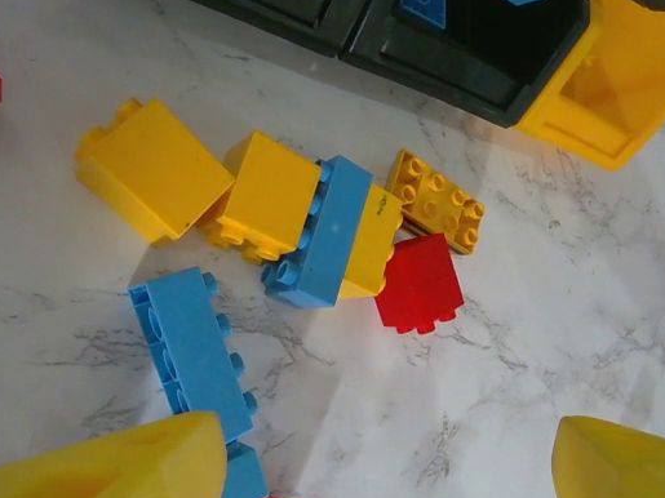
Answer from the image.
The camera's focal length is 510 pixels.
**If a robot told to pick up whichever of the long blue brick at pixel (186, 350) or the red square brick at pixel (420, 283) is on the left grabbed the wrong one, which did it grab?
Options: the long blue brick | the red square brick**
the red square brick

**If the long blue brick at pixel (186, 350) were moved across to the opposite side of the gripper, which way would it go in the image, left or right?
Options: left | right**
right

